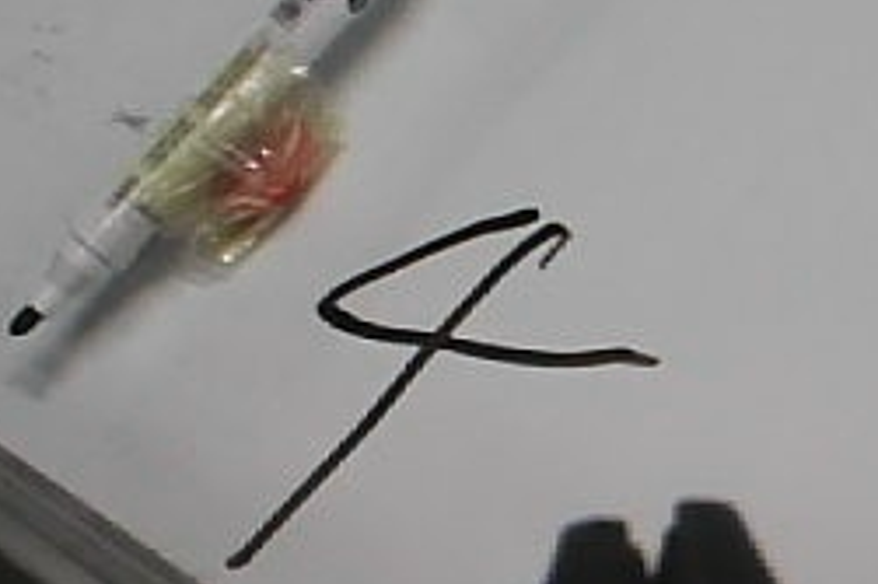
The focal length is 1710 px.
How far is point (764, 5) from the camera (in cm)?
39.2
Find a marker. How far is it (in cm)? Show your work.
Location: (229, 169)
Endpoints: (193, 103), (296, 197)
Size in the image = sqrt((296 - 193)^2 + (197 - 103)^2) = 139 px
True size: about 3.2 cm
Depth = focal length * true size / size in the image = 1710 * 3.2 / 139 = 39.4 cm
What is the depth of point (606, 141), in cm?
38.7
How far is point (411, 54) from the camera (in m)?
0.414
